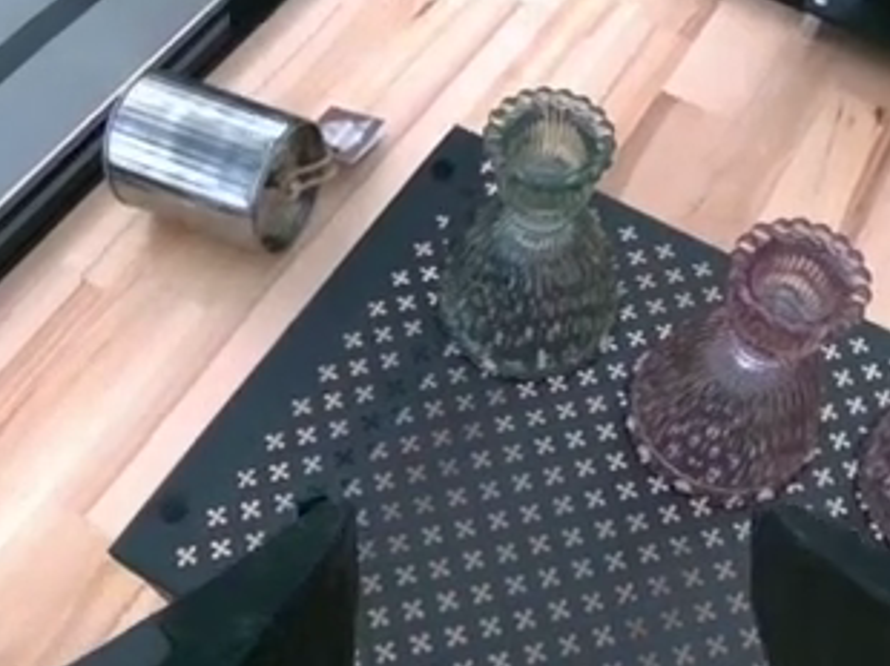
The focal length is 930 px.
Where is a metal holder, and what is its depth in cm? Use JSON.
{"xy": [219, 162], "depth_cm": 47.1}
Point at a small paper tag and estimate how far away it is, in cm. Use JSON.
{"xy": [351, 130], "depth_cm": 55.9}
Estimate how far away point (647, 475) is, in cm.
31.9
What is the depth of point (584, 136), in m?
0.286
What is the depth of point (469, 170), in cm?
37.8
